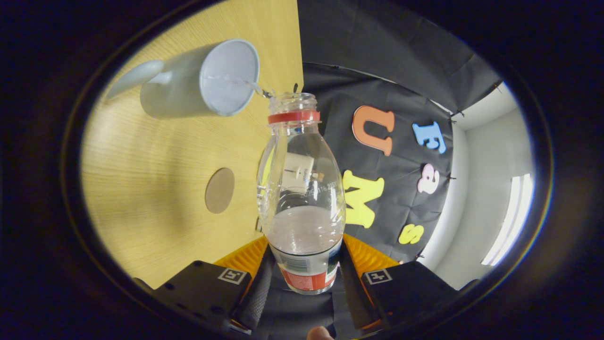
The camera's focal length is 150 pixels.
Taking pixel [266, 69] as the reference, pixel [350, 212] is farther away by 545 mm.
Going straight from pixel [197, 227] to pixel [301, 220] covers 253 mm.
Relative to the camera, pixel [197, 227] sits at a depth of 220 mm.
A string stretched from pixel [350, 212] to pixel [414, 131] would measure 828 mm.
